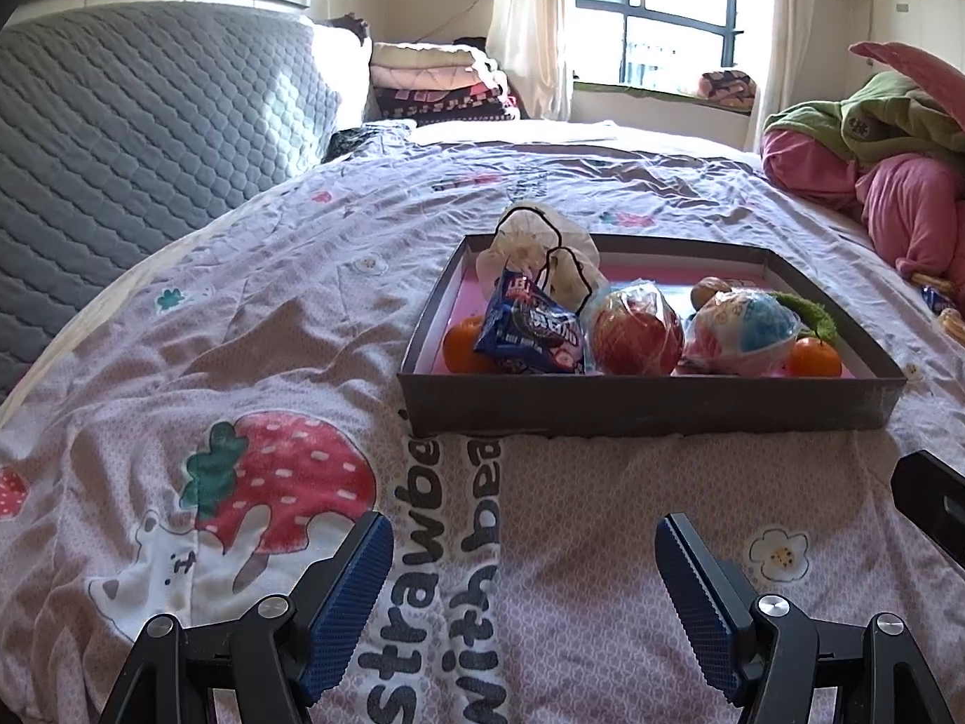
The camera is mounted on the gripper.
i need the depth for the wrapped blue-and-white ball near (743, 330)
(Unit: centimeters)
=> Looks like 20.7 cm.
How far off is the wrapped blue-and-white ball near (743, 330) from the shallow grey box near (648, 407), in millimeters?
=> Roughly 68 mm in a straight line.
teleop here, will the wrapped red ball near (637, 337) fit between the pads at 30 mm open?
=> No
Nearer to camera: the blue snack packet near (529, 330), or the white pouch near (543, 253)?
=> The blue snack packet, it seems.
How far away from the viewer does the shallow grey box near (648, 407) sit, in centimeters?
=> The shallow grey box near (648, 407) sits about 20.6 cm away.
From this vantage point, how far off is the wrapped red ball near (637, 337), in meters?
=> Estimated at 0.199 m.
